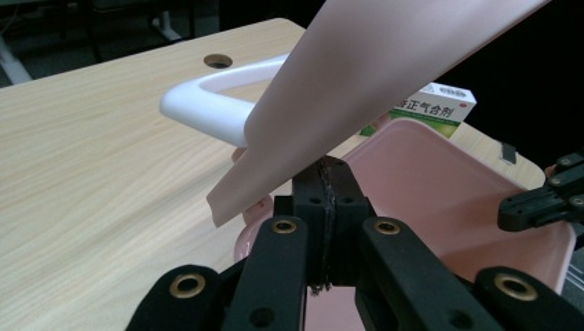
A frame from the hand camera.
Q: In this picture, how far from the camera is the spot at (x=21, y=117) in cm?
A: 36.2
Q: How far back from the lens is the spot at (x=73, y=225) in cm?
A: 28.6
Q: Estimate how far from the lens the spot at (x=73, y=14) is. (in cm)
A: 157.1
